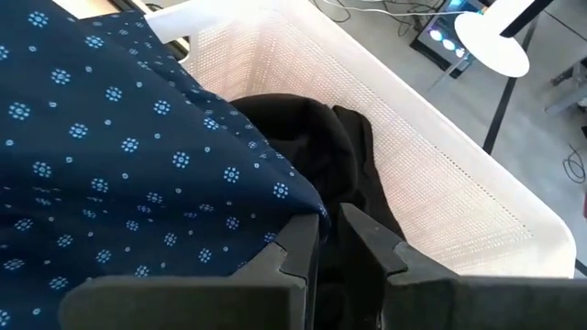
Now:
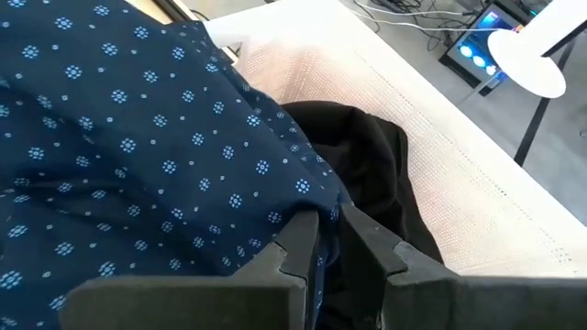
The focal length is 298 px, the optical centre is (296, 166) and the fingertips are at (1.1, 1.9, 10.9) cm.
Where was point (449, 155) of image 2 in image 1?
[415, 142]
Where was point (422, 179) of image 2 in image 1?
[389, 166]
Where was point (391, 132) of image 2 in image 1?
[351, 122]
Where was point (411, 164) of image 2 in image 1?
[377, 152]
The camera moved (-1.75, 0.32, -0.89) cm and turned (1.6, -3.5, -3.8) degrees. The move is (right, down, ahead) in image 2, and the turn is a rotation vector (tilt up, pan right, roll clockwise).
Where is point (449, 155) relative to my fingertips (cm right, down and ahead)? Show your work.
In image 1: (415, 142)
Lens distortion: small, but there's too little parallax to triangulate reliably
Depth ≈ 29.9 cm
Right of the camera = (x − centre x) × depth ÷ focal length = (449 − 296) × 29.9 ÷ 298 = 15.4 cm
Down from the camera = (y − centre y) × depth ÷ focal length = (155 − 166) × 29.9 ÷ 298 = -1.1 cm
Offset = (right, down, depth) − fingertips = (15.4, -1.1, 29.9) − (1.1, 1.9, 10.9) = (14.3, -3.0, 19.0) cm
Would the fingertips close on that exact spot? no
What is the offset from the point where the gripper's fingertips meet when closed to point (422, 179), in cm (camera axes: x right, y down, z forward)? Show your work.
In image 1: (389, 166)
Lens distortion: small
With the camera's turn undone = (389, 166) rotated by (-1.6, 3.5, 3.8) degrees = (409, 181)
Shift in x = 409 − 422 = -13 px
Pixels from centre = 409 − 296 = 113 px
Depth = (focal length × move right − pixels from centre × move ahead) ÷ shift = (298 × (-1.75) − 113 × (-0.89)) ÷ (-13) = (-521.5 − (-100.57)) ÷ (-13) = -420.93 ÷ (-13) = 32.4 cm
Right of the camera = (x − centre x) × depth ÷ focal length = (422 − 296) × 32.4 ÷ 298 = 13.7 cm
Down from the camera = (y − centre y) × depth ÷ focal length = (179 − 166) × 32.4 ÷ 298 = 1.4 cm
Offset = (right, down, depth) − fingertips = (13.7, 1.4, 32.4) − (1.1, 1.9, 10.9) = (12.6, -0.5, 21.5) cm
Would the fingertips close on that exact spot? no
